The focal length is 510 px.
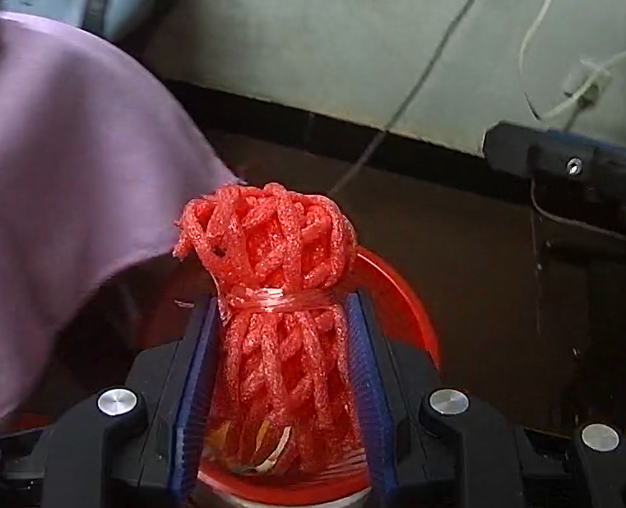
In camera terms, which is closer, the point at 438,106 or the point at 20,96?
the point at 20,96

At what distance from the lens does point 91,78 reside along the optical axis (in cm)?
20.2

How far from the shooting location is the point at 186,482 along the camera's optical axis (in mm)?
71

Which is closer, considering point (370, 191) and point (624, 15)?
point (624, 15)

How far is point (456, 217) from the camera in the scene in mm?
1208

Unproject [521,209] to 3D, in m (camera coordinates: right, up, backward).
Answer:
(0.553, 0.105, -1.259)

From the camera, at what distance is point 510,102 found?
1023 millimetres

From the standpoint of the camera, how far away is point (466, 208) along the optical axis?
123.3cm

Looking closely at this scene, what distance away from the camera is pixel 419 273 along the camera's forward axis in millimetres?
1108

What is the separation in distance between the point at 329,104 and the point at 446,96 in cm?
27.1

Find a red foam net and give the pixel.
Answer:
(271, 278)

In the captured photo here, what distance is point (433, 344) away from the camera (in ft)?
1.173

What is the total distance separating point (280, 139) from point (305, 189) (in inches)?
6.19

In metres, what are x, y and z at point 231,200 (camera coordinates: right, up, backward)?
(-0.020, 0.013, -0.122)

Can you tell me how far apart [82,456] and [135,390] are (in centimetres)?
2.1

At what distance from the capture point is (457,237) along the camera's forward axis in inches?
46.22

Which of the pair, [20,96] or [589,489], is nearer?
[589,489]

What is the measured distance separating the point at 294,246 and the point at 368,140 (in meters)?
1.117
